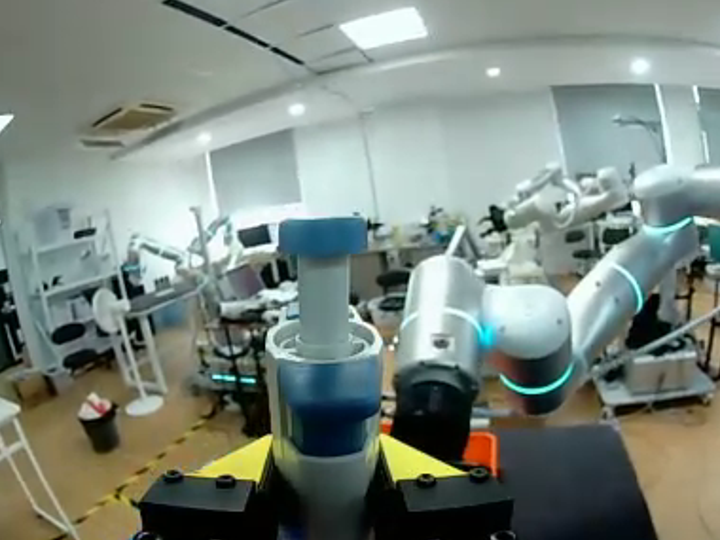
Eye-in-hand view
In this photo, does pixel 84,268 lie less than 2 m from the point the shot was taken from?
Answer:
nope
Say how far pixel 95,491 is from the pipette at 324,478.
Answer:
2.42 m
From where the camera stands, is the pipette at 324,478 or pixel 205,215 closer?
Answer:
the pipette at 324,478
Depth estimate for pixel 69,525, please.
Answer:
1.20 m
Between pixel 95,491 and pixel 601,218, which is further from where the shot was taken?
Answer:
pixel 601,218
